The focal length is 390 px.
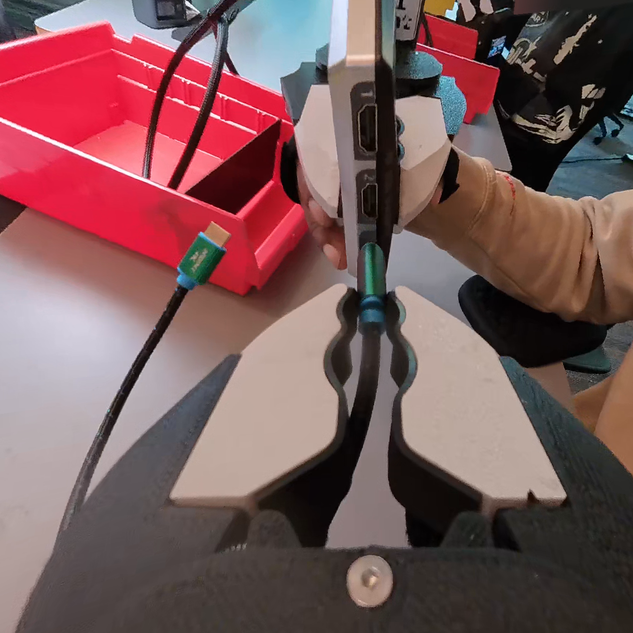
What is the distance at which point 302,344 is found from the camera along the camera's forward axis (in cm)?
9.9

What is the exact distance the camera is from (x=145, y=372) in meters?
0.33

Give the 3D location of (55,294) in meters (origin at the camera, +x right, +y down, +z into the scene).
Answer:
(-0.210, -0.019, 0.363)

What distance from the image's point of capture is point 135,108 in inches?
20.39

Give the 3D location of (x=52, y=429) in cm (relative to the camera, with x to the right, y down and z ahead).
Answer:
(-17.3, 7.6, 29.6)

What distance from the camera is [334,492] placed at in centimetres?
7.7

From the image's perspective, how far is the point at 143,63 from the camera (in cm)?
47.4

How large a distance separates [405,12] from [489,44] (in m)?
0.76

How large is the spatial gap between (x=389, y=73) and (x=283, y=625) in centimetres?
11.7

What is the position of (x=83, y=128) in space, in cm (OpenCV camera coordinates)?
(-25.4, -21.5, 48.7)

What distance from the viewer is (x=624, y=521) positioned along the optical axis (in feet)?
0.18

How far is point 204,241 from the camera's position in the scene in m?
0.17

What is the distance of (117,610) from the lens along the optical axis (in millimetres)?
55

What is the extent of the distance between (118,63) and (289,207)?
25.1cm

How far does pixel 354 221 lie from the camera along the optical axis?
0.14m

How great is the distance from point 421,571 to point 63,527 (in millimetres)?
277
